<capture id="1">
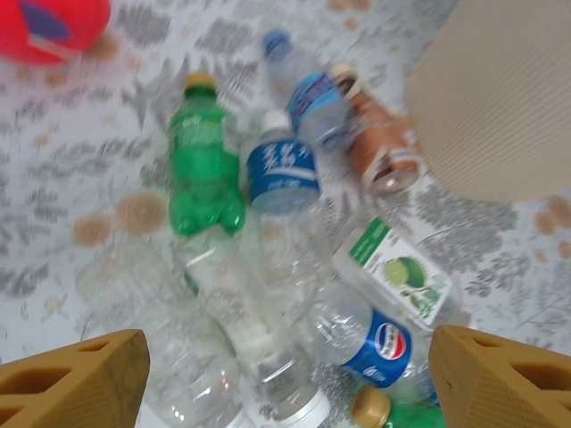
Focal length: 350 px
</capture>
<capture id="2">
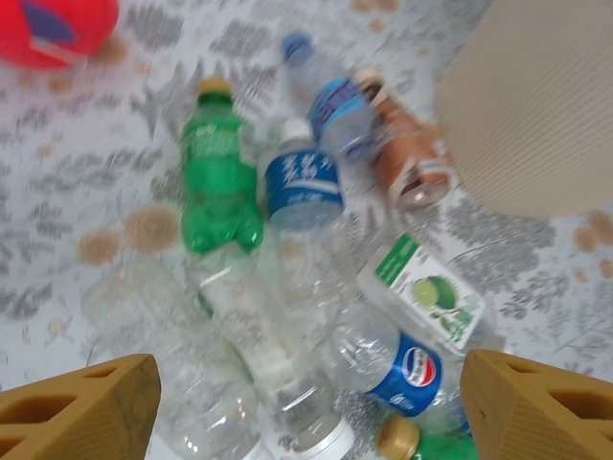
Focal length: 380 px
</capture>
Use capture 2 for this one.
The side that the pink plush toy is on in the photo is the left.
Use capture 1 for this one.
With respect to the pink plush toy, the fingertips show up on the right side of the frame.
